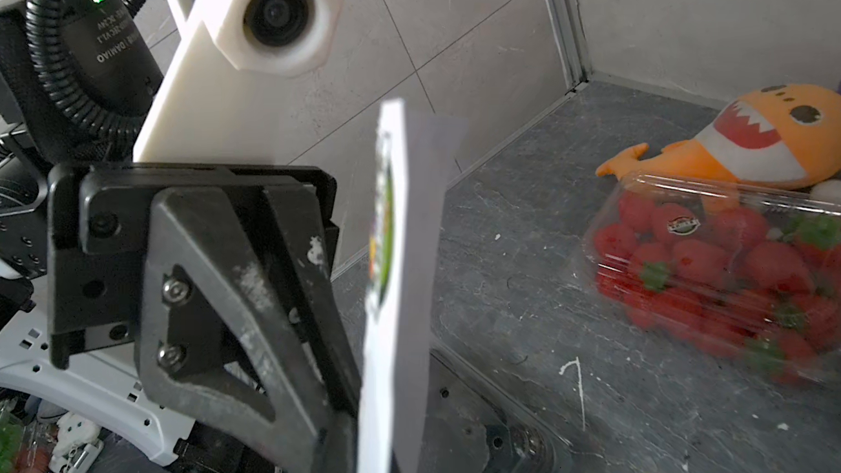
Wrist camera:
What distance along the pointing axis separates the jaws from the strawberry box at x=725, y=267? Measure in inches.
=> 10
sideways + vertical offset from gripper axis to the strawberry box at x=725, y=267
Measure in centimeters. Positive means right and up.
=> 31, -14
